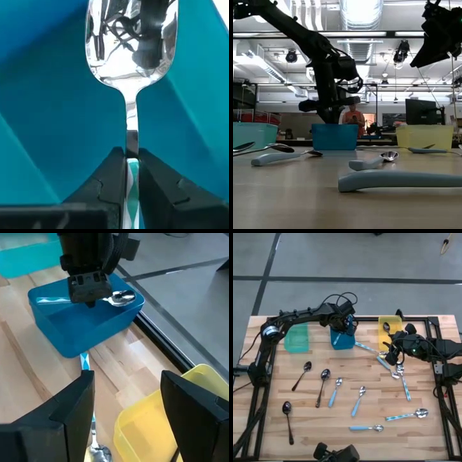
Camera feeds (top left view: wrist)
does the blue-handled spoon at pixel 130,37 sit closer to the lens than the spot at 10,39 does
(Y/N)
Y.

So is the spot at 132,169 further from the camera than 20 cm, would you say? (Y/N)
N.

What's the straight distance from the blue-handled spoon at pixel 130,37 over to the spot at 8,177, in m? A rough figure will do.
0.09

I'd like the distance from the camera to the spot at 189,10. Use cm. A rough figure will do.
10

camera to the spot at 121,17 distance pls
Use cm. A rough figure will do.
8

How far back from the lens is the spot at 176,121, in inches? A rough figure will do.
6

